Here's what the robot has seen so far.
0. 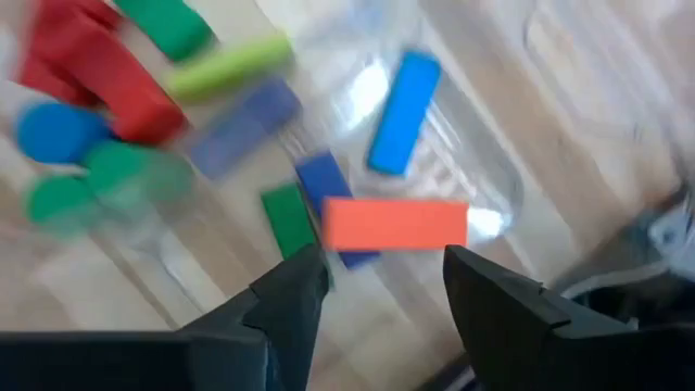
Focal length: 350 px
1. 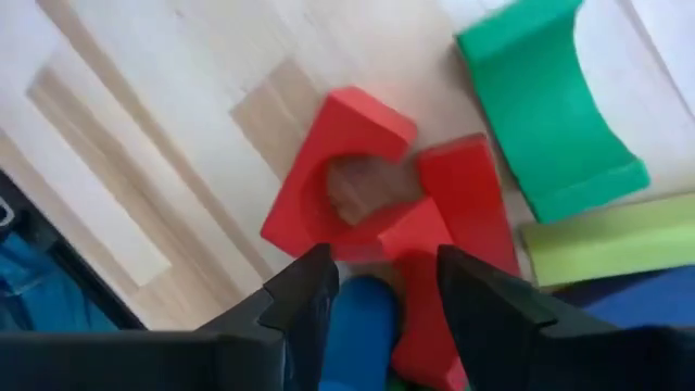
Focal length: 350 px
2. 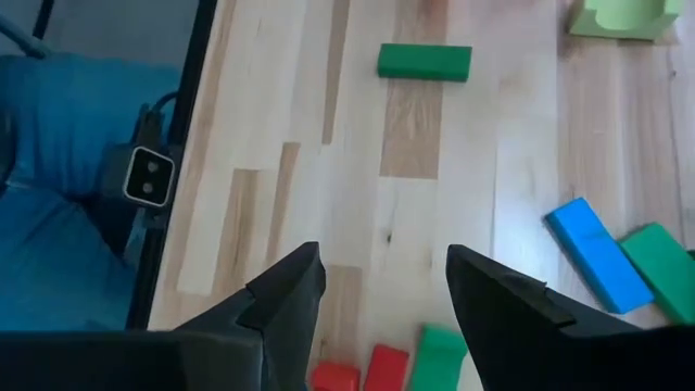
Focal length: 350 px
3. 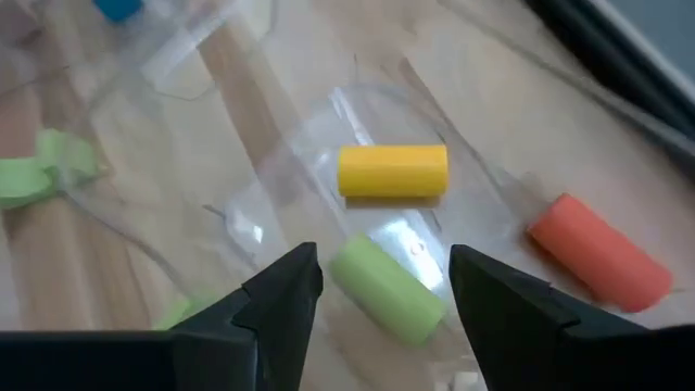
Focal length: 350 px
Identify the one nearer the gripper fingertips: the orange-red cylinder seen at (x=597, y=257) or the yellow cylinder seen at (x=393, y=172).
It's the yellow cylinder that's closer.
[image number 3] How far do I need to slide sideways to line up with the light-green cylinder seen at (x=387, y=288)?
0.3in to the right, approximately.
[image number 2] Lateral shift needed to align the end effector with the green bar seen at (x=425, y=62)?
1.9in to the right or so.
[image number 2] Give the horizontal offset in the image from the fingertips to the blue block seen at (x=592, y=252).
About 5.8in to the right.
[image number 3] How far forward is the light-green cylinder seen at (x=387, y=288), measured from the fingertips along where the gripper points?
Looks like 2.8in.
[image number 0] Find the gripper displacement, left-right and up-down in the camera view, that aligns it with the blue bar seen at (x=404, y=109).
Approximately 0.9in to the right and 1.2in up.
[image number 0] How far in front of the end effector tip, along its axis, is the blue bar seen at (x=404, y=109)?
5.3in ahead.
